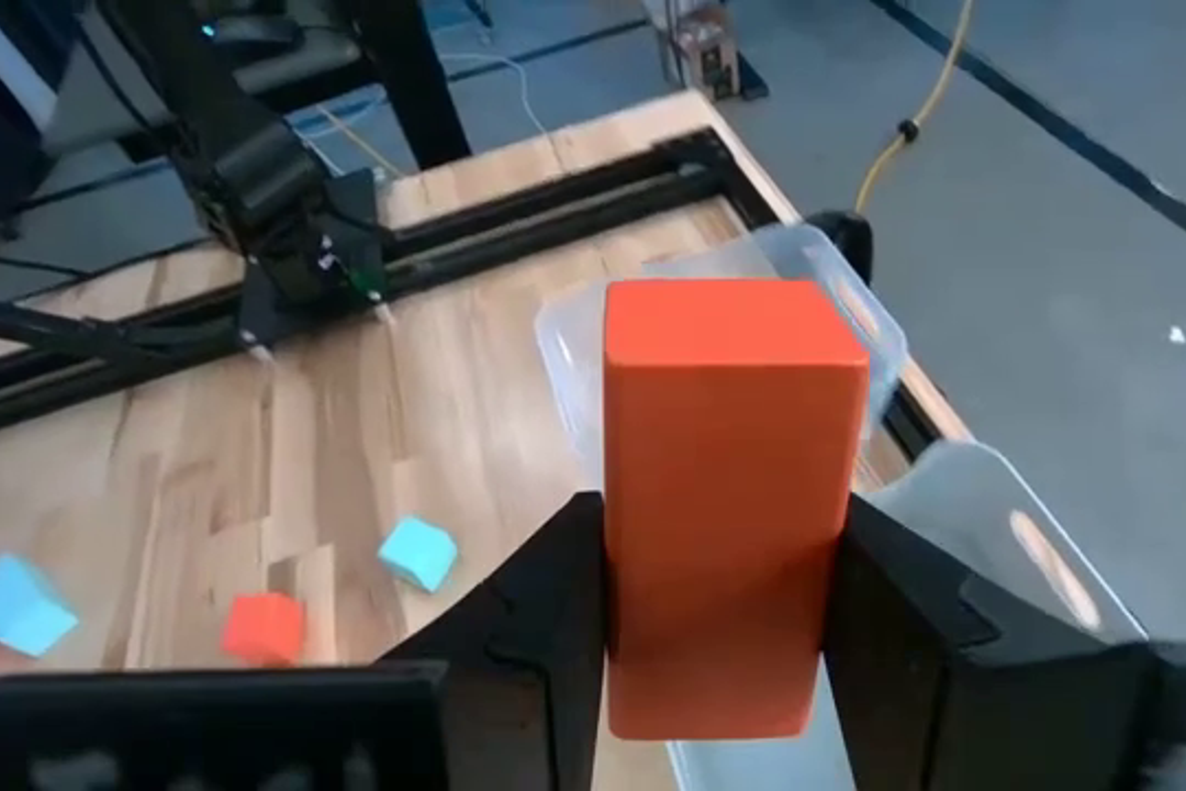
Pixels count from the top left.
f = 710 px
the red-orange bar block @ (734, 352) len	6.4 cm
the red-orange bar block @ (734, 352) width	2.9 cm
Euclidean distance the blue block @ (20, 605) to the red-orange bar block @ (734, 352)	56.1 cm
